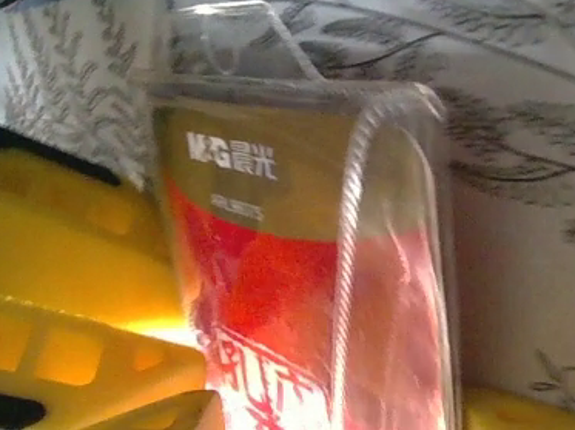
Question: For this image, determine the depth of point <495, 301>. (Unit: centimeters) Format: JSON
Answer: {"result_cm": 8.1}

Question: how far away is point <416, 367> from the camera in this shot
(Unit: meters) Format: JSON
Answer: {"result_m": 0.084}

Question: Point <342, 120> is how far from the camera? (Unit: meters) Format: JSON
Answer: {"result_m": 0.081}

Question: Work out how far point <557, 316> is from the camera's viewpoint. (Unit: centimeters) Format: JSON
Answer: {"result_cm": 7.4}

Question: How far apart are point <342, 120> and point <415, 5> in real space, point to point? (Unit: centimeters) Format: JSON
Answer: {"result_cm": 1.8}

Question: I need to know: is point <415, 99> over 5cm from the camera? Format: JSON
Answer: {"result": true}

